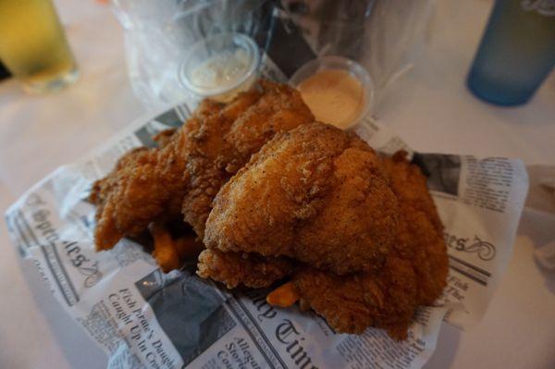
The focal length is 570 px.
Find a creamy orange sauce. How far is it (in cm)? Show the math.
Position in the image: (333, 96)
Endpoints: (302, 81), (361, 109)
Size in pixels = √((361 - 302)² + (109 - 81)²) = 65 px
Actual size ≈ 4.8 cm
Distance from the camera = focal length · actual size / size in pixels = 570 · 4.8 / 65 = 42.1 cm
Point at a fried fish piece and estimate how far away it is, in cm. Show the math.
Position in the image: (192, 162)
Endpoints: (96, 228), (296, 92)
Size in pixels = √((296 - 96)² + (228 - 92)²) = 242 px
Actual size ≈ 14.4 cm
Distance from the camera = focal length · actual size / size in pixels = 570 · 14.4 / 242 = 33.9 cm
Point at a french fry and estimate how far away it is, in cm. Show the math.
Position in the image: (164, 248)
Endpoints: (154, 222), (171, 270)
Size in pixels = √((171 - 154)² + (270 - 222)²) = 51 px
Actual size ≈ 3.0 cm
Distance from the camera = focal length · actual size / size in pixels = 570 · 3.0 / 51 = 33.5 cm
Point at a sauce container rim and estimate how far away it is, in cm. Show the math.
Position in the image: (203, 45)
Endpoints: (179, 80), (257, 45)
Size in pixels = √((257 - 179)² + (80 - 45)²) = 85 px
Actual size ≈ 6.7 cm
Distance from the camera = focal length · actual size / size in pixels = 570 · 6.7 / 85 = 44.9 cm
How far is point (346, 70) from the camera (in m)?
0.43
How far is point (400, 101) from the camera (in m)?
0.46
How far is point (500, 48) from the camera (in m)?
0.41
